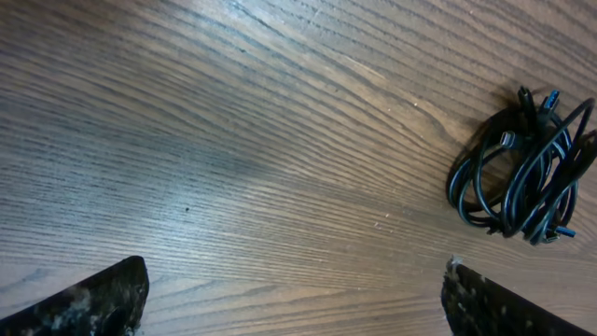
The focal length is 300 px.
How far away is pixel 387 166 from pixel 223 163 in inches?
4.37

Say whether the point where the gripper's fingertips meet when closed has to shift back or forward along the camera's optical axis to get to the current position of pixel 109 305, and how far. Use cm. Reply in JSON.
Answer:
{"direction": "back", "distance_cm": 1.9}

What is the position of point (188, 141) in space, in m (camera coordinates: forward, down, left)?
(0.154, -0.014, 0.056)

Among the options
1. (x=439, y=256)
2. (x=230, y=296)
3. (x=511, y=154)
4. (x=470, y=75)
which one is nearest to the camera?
(x=470, y=75)

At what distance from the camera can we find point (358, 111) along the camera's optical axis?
0.589 ft

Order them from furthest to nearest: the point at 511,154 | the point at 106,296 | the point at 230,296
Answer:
the point at 511,154
the point at 230,296
the point at 106,296

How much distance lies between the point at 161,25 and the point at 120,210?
0.313 ft

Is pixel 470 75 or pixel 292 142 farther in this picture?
pixel 470 75

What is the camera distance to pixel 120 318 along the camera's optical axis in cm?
8.2

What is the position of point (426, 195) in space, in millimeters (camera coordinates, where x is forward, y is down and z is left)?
(238, 21, -100)

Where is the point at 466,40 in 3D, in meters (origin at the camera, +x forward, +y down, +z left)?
(0.182, -0.078, -0.101)

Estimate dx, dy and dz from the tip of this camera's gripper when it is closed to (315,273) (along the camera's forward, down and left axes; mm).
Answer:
(142, 48, -14)

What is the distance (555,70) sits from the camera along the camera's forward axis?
8.69 inches

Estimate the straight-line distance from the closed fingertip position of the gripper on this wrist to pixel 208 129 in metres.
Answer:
0.09

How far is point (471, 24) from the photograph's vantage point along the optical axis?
0.582 feet

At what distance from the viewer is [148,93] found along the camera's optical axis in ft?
0.45

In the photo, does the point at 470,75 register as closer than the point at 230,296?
Yes

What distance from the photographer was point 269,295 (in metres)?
0.23

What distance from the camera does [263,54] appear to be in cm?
14.6

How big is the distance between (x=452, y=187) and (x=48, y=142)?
25.4cm

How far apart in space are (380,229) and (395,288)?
0.295 feet

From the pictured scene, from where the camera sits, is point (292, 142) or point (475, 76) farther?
point (475, 76)

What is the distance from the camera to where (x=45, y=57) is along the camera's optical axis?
118 mm

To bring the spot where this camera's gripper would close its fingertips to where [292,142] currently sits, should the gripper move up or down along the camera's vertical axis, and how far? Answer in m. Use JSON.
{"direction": "up", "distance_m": 0.049}

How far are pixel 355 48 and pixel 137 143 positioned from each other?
0.12 m

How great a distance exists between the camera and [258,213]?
0.19m

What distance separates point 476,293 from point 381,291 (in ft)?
0.73
